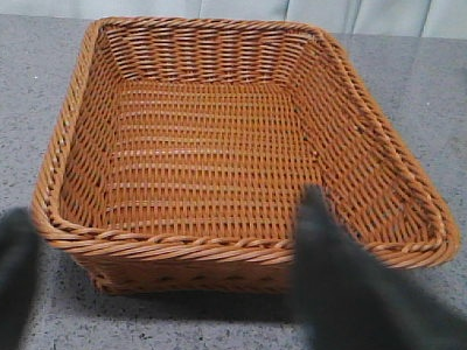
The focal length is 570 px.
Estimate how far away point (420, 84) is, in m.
0.65
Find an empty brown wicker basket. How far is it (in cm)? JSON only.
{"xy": [85, 109], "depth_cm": 44.1}
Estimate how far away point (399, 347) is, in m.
0.08
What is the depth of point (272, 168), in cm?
46.3
